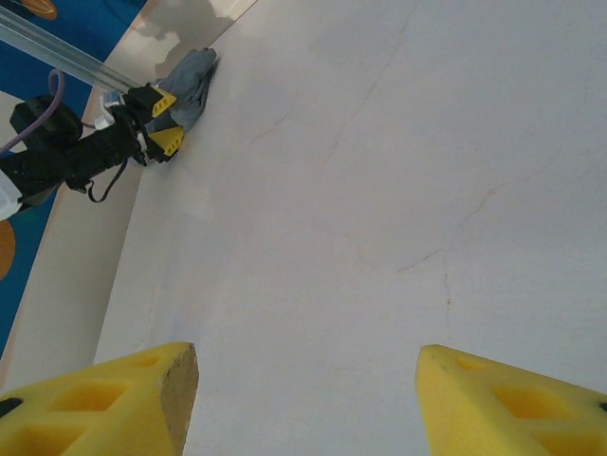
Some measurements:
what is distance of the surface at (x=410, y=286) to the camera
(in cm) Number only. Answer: 25.9
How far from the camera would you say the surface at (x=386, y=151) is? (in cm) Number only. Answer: 31.2
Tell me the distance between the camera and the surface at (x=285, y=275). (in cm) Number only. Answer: 35.7
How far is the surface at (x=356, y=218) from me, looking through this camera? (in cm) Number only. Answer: 31.3
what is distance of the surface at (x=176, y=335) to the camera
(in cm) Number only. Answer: 47.3
